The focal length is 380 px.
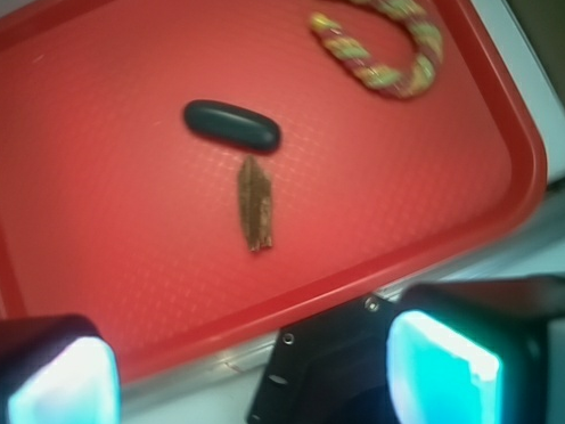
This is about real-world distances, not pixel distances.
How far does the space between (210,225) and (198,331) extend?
0.074 metres

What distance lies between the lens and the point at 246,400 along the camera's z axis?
0.852 feet

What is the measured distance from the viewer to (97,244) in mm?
267

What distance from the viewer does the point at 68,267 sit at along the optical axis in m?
0.265

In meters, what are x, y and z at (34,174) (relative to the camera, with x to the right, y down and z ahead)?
(-0.190, -0.028, 0.271)

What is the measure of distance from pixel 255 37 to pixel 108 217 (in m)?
0.177

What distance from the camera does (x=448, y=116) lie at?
28.2 cm

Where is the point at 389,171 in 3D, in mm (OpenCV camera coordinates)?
(77, -29, 276)

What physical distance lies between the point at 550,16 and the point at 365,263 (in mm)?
230

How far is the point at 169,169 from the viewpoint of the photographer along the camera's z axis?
273 mm

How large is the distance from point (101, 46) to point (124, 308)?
0.672 ft

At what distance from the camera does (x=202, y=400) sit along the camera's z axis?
0.260m

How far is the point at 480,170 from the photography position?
0.278 metres

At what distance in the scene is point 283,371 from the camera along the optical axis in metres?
0.245

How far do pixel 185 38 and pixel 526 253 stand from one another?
0.994ft

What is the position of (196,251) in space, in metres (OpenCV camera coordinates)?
(-0.061, 0.028, 0.268)

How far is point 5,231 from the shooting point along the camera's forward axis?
0.267m

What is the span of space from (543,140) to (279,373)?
0.260 metres
